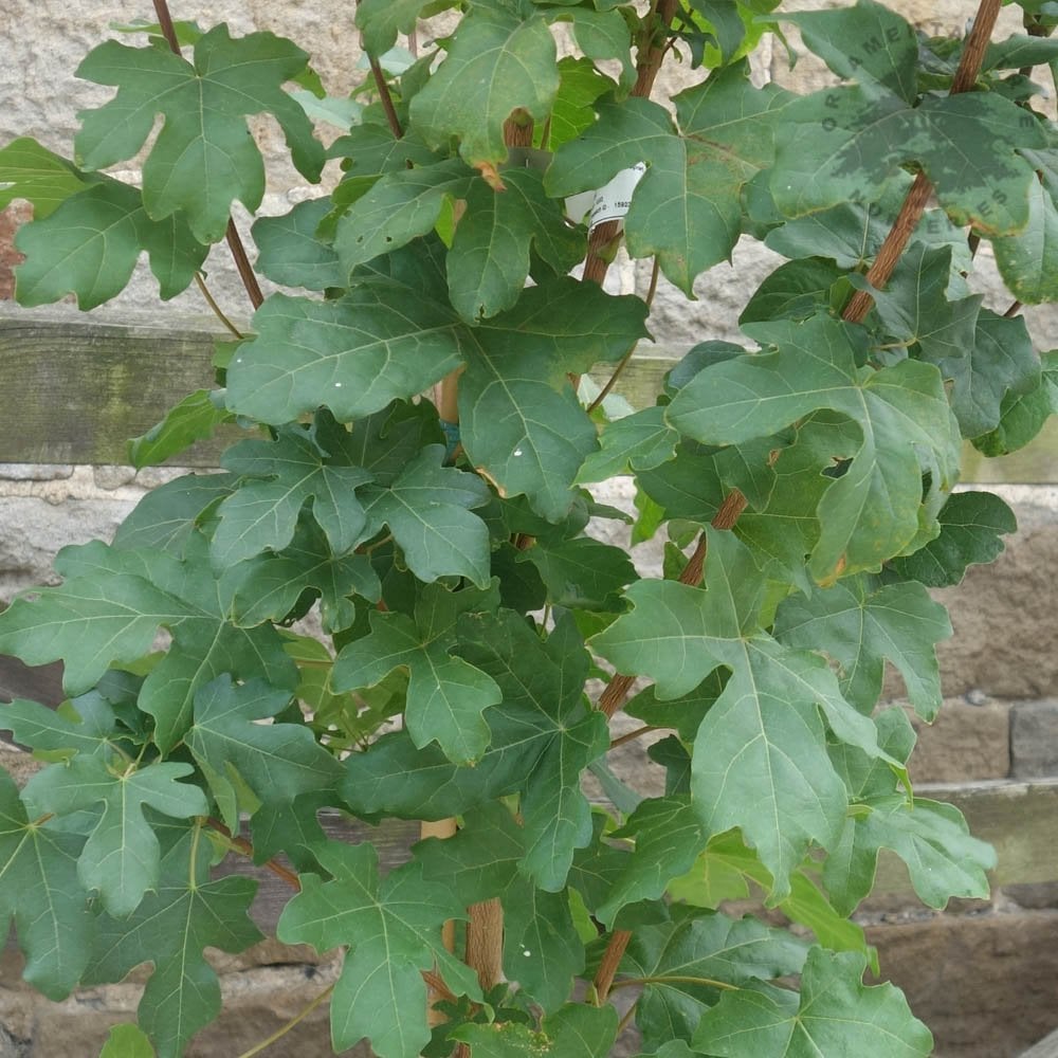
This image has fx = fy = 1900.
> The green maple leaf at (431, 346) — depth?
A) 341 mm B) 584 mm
B)
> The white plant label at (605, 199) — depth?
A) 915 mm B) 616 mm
B)
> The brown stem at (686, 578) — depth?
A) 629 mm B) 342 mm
A)
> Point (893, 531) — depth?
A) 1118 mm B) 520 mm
B)
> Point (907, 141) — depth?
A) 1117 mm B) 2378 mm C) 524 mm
C)
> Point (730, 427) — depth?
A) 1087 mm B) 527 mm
B)
